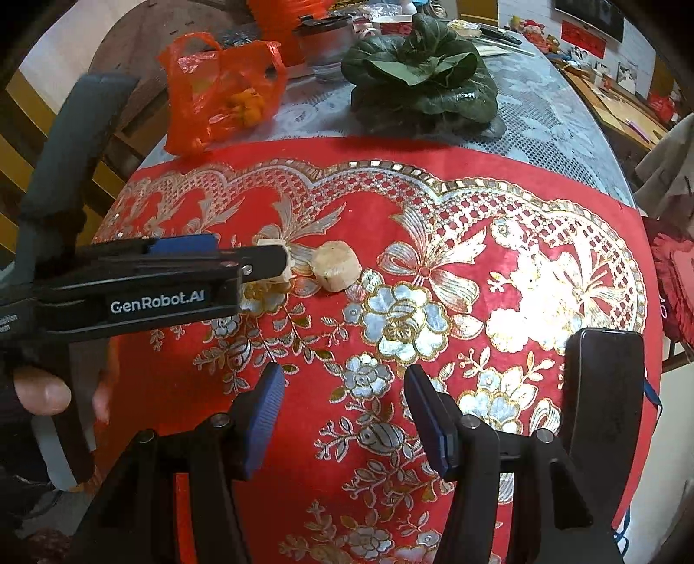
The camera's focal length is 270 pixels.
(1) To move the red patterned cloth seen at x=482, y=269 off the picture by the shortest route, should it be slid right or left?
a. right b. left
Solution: a
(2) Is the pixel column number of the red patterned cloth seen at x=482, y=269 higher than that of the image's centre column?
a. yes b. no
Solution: a
